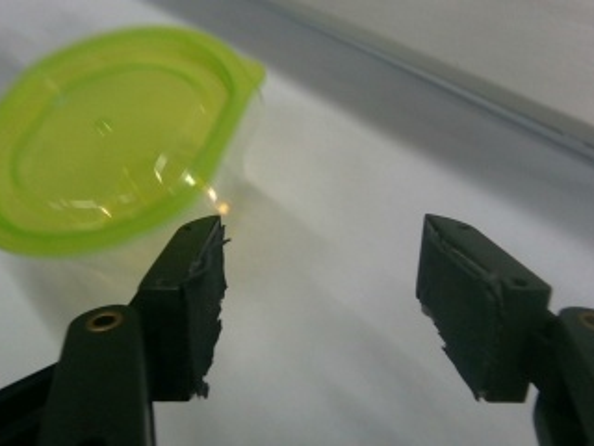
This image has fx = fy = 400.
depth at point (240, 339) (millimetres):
158
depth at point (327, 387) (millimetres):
145
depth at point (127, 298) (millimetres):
173
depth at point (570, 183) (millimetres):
172
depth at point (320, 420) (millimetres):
139
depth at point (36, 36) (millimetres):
289
